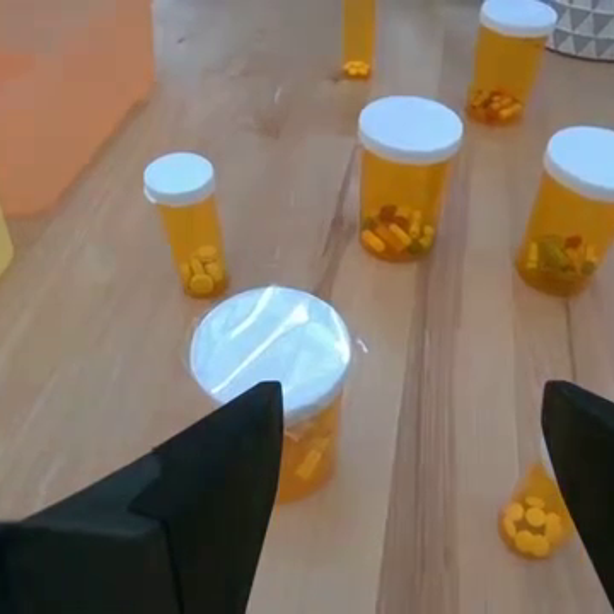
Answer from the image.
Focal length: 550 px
Q: Passing an item from the spot of the large-capped bottle at (x=273, y=336) to the spot of the small bottle at (x=532, y=515), which image direction does it move: left or right?
A: right
Q: If a cloth is pulled across the picture starting from the left edge, which gets covered first: the small bottle at (x=532, y=515) or the large-capped bottle at (x=273, y=336)?
A: the large-capped bottle
